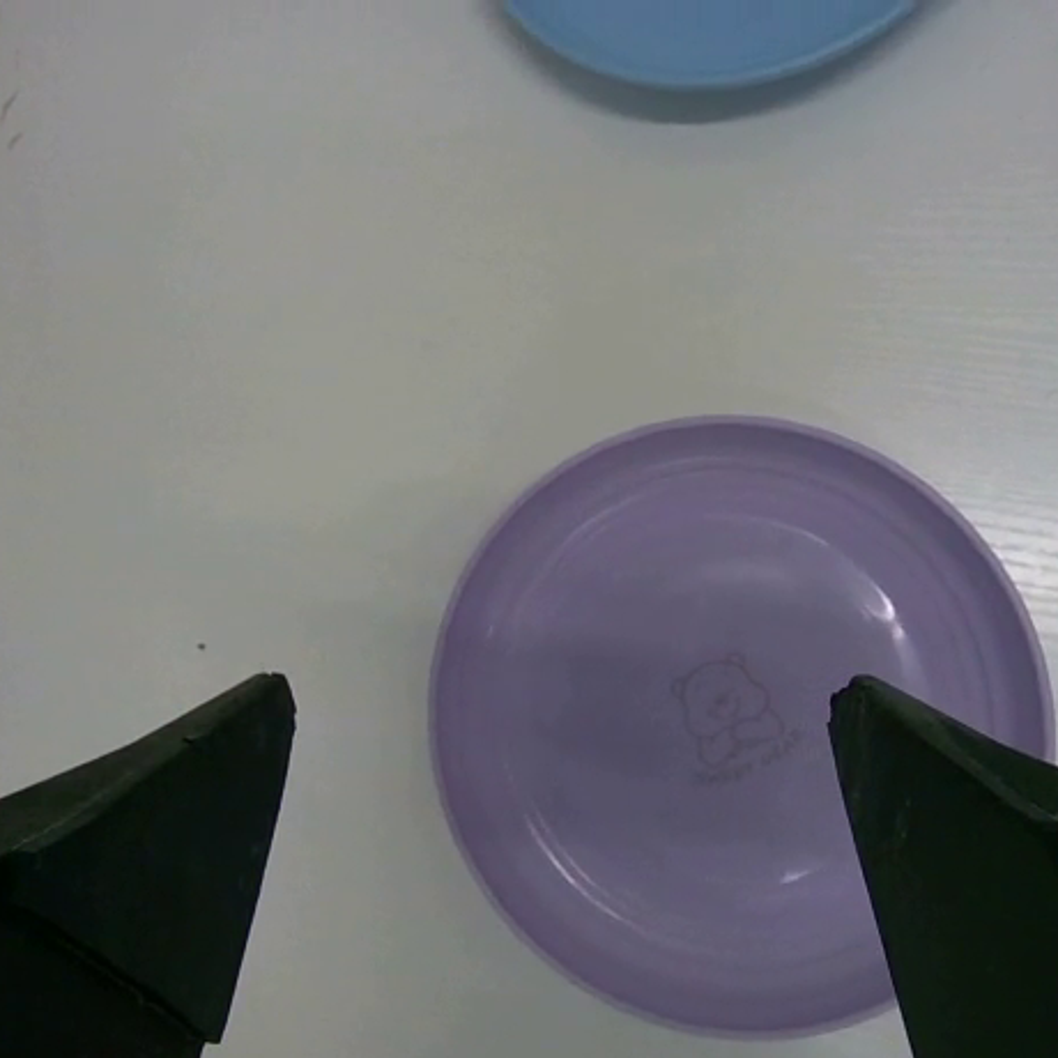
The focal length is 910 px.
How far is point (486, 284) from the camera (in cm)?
34.0
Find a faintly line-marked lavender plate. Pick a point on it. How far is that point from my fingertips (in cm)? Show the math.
Where the fingertips would meet: pixel (558, 695), depth ~ 14.9 cm
Faintly line-marked lavender plate: pixel (658, 622), depth ~ 31.2 cm
Ahead = object depth - fingertip depth = 31.2 - 14.9 = 16.3 cm
Right of the fingertips ~ 3.1 cm
Down from the fingertips ~ -0.1 cm
Straight-line distance = sqrt(ahead**2 + right**2 + down**2) = sqrt(16.3**2 + 3.1**2 + (-0.1)**2) = 16.6 cm
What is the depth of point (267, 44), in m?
0.371
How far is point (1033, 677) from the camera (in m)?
0.265
